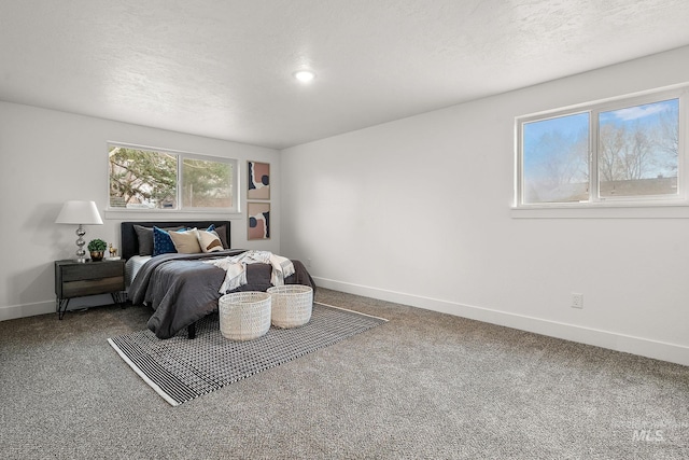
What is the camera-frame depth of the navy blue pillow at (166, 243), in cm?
438.7
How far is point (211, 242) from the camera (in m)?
4.553
